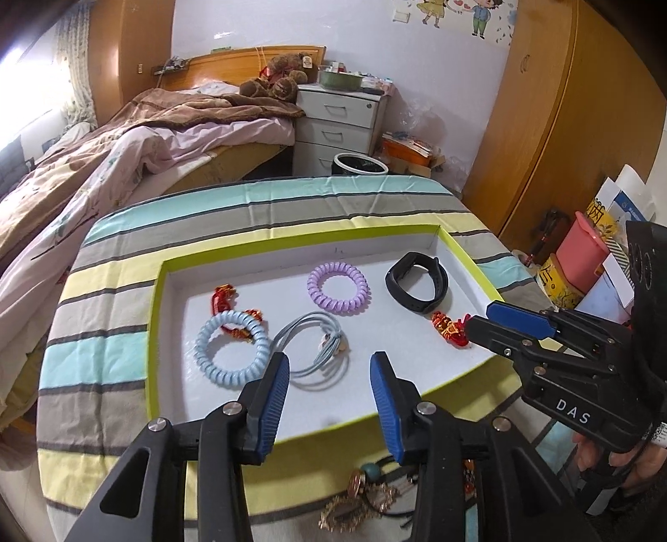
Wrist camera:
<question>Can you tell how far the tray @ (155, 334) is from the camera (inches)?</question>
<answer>5.6 inches</answer>
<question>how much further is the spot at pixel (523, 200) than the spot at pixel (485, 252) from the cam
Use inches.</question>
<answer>16.5 inches</answer>
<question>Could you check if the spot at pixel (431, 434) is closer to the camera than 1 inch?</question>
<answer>No</answer>
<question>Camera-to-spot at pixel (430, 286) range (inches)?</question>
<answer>9.5 inches</answer>
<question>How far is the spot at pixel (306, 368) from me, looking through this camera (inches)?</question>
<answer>6.6 inches</answer>
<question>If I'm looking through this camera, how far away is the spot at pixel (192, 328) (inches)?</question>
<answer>6.9 inches</answer>
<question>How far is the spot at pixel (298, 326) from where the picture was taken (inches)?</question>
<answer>7.5 inches</answer>
